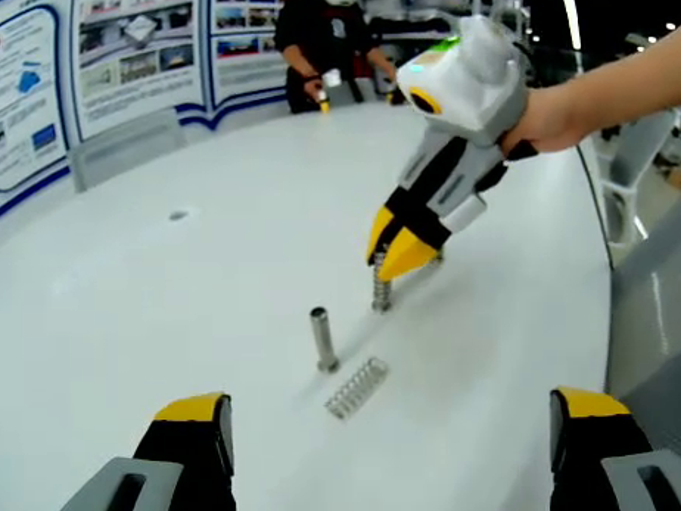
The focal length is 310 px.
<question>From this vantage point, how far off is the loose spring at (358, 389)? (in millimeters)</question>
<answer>Somewhere near 210 mm.</answer>
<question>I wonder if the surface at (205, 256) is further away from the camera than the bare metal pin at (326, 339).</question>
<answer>yes</answer>
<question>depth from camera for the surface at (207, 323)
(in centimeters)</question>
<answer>Around 27.8 cm.</answer>
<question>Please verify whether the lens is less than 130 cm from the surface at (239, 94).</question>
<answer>no</answer>
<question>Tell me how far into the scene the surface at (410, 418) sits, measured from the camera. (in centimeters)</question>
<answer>Around 19.0 cm.</answer>
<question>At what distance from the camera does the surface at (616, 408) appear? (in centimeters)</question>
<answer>About 6.2 cm.</answer>
